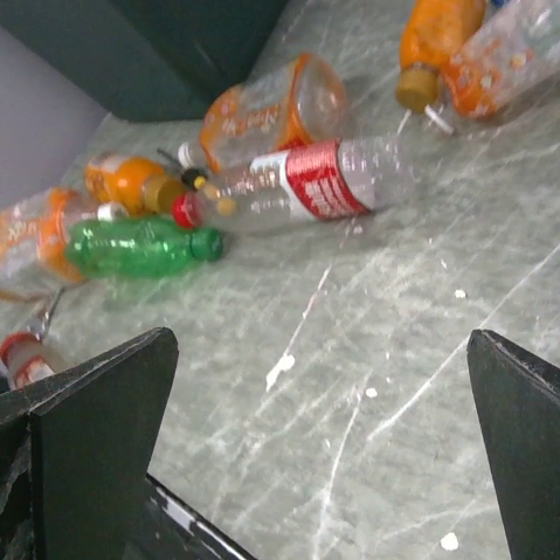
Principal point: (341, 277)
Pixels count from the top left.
Prompt: Determine where the red label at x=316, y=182 lies with respect to the gripper's fingertips, reporting x, y, z in inches with camera axes x forward, y left, z up.
Response: (9.7, 0.5, 3.6)

Prompt: Find the displacement vector from the gripper fingertips to the green bottle, in inches, with components along the camera axes, x forward, y left, z up.
Response: (13.2, 7.3, 1.9)

